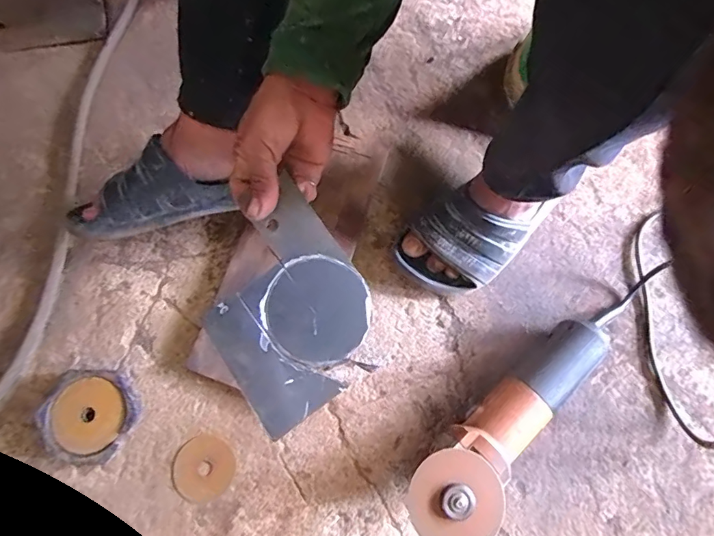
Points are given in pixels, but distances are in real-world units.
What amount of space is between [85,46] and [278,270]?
0.527 meters

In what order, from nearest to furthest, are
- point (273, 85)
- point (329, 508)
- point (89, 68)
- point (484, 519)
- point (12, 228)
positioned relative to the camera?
point (273, 85), point (484, 519), point (329, 508), point (12, 228), point (89, 68)

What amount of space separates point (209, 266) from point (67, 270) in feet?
0.550

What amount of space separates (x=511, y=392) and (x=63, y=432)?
47.5 centimetres

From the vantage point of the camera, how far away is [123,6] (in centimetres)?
65.9

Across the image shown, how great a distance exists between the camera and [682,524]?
495 millimetres

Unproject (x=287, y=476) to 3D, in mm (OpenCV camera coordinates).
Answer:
(-76, 229, 504)

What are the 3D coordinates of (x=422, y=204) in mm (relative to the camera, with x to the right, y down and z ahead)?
(86, -83, 599)

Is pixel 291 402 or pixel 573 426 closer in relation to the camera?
pixel 291 402

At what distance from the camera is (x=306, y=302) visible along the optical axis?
37.0cm

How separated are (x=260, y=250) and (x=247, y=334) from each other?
21.9cm

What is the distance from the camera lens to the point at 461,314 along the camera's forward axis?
0.559 meters

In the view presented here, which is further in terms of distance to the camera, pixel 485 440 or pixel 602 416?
pixel 602 416

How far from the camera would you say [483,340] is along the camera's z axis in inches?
21.59

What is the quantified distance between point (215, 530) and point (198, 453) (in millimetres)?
80

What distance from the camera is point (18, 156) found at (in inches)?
23.56

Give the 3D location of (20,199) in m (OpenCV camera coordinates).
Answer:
(-0.429, -0.088, 0.584)

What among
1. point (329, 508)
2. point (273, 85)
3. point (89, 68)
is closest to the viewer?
point (273, 85)

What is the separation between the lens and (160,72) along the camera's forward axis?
64.4 centimetres

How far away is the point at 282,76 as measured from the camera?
1.112 feet

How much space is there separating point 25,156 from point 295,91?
46.3 cm

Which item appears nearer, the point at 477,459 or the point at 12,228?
the point at 477,459

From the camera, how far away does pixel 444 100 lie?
2.106 feet
